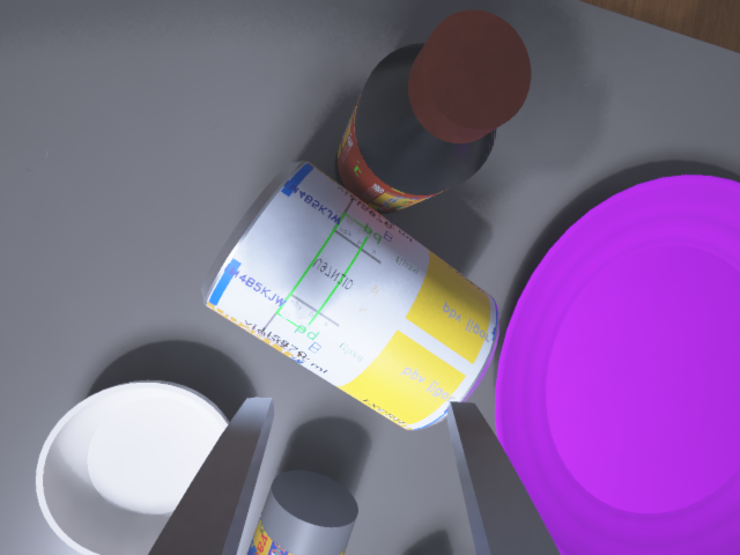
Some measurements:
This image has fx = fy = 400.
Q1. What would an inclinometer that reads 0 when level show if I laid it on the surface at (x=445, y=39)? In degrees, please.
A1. 0°

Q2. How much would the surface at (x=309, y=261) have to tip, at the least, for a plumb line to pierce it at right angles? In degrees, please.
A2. 4°

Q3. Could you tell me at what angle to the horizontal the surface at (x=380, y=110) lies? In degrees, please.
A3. 63°

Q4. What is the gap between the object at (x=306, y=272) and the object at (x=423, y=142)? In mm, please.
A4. 4 mm

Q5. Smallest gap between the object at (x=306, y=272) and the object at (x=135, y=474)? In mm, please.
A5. 43 mm

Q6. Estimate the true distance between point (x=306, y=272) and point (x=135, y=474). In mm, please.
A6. 148 mm

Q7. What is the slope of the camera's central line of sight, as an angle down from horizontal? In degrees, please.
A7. 79°

